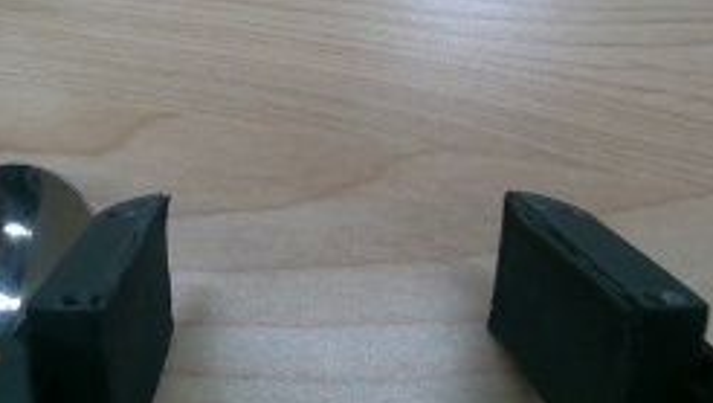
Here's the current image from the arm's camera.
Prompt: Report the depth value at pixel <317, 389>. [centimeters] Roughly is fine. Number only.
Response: 10

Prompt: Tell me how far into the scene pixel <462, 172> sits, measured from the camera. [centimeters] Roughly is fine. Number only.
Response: 13

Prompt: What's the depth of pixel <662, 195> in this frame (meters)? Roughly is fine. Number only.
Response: 0.13

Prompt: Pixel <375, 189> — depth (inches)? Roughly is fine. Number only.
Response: 5

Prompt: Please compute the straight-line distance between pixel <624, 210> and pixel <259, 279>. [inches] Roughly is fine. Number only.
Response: 3

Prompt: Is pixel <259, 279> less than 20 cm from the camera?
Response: Yes

